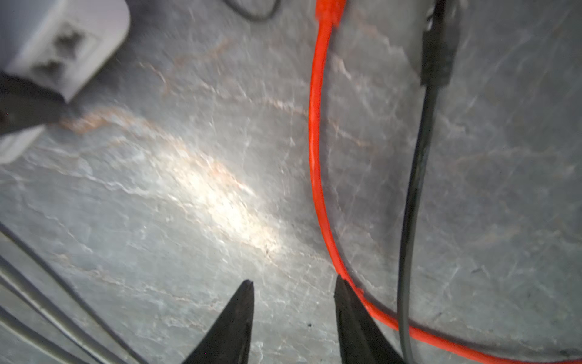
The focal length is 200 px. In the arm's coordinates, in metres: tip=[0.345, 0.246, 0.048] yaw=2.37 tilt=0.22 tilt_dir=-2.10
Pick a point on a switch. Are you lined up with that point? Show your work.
Switch: at (63, 41)
Where the gripper would land: (294, 247)
Offset right in the picture ~ -0.096 m
Offset up in the picture ~ 0.102 m
Picture right, in the arm's axes = (cos(yaw), sin(yaw)) = (cos(2.37), sin(2.37)) = (-0.717, 0.697)
Picture up, in the arm's axes = (-sin(yaw), cos(yaw)) = (-0.697, -0.717)
Move = offset right * picture right + offset up * picture up = -0.096 * (-0.717, 0.697) + 0.102 * (-0.697, -0.717) = (-0.002, -0.140) m
New position = tip + move = (0.345, 0.246) + (-0.002, -0.140) = (0.343, 0.106) m
Length of the move = sqrt((-0.002)**2 + (-0.140)**2) = 0.140 m
Lined up (within 0.02 m)? 0.140 >= 0.02, so no
